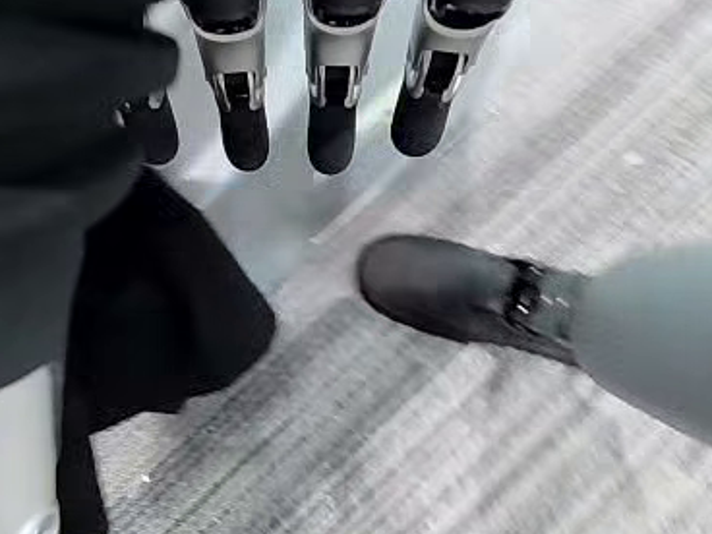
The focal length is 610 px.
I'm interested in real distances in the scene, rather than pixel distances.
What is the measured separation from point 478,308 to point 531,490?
0.454 feet

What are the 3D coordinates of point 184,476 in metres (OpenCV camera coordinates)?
(-0.121, 0.149, 0.414)

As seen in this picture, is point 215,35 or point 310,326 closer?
point 215,35

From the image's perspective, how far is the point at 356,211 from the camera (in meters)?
0.471

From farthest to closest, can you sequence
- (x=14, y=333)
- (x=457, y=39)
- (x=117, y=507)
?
(x=117, y=507)
(x=457, y=39)
(x=14, y=333)

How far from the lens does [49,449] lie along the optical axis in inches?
2.99

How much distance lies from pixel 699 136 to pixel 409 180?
24.7 centimetres

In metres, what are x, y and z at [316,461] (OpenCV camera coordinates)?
(-0.028, 0.139, 0.429)

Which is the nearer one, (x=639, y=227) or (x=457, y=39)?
(x=457, y=39)

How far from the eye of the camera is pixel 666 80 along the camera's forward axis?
55.3cm

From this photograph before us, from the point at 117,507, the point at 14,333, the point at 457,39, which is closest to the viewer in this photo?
the point at 14,333

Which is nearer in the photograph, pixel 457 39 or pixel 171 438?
pixel 457 39

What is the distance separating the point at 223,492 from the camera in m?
0.416

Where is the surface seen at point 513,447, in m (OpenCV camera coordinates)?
(0.113, 0.131, 0.451)

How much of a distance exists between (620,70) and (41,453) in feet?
1.870

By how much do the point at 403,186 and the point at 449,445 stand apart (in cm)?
19.7

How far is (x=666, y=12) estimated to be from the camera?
0.575 meters

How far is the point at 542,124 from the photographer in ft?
1.713

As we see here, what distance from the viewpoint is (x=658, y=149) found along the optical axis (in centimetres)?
53.5

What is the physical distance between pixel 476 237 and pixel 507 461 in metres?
0.168

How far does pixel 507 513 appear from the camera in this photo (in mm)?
441

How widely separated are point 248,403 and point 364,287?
12.1 centimetres

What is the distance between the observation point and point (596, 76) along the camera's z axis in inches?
21.40
